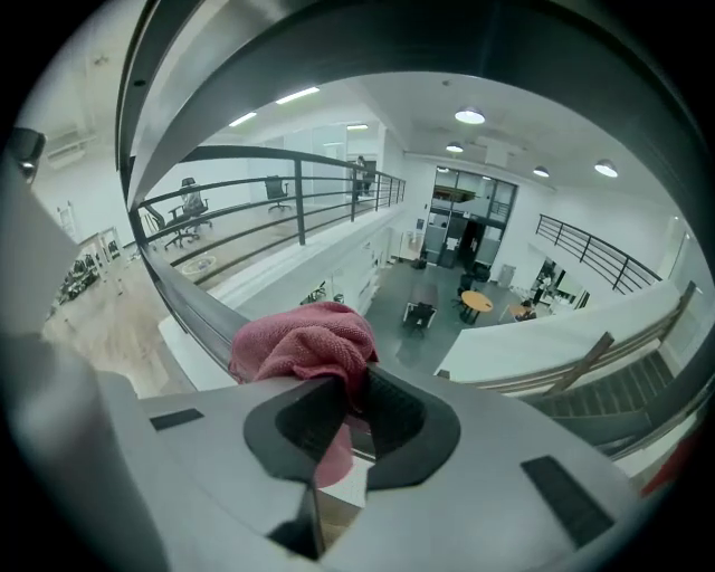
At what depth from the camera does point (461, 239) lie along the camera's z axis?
281.01 inches

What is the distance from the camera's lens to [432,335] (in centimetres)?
435.6

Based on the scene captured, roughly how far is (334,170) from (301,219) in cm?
372.6

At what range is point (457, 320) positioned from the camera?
4.867m

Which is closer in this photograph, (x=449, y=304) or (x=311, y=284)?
(x=311, y=284)

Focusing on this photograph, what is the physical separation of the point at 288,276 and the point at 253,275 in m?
0.287

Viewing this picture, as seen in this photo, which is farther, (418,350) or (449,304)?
(449,304)

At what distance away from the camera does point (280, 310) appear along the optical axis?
1311 mm

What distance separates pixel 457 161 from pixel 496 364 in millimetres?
6867

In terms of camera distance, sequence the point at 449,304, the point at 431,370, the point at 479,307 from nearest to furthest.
1. the point at 431,370
2. the point at 479,307
3. the point at 449,304

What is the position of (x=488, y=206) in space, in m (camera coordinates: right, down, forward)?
(5.612, -3.258, 5.799)

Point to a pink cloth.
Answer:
(304, 345)

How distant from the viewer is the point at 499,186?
5.211m

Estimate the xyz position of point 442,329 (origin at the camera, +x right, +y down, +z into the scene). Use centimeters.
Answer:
(249.7, 138.3, 455.0)

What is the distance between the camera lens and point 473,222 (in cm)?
671.1

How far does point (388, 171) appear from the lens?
434.5 centimetres

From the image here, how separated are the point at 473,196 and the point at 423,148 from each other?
112.95 inches

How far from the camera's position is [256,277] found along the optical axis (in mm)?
1168
